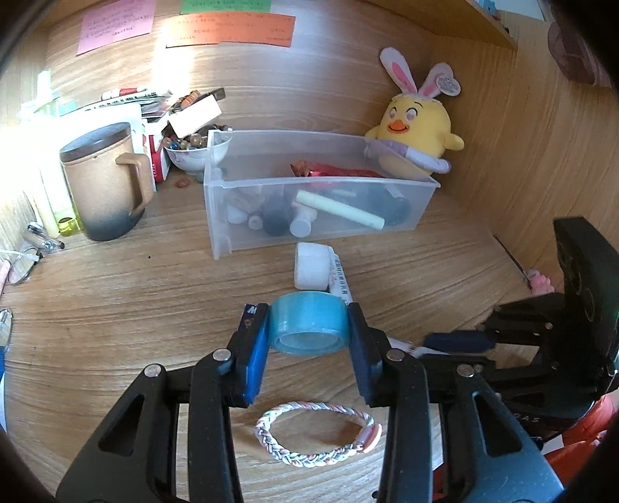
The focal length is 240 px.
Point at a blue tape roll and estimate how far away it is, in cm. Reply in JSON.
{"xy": [308, 324], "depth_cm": 9.4}
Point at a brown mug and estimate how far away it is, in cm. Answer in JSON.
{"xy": [125, 189], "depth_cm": 18.3}
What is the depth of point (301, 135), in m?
0.308
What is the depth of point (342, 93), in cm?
38.6
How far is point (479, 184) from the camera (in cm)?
35.3
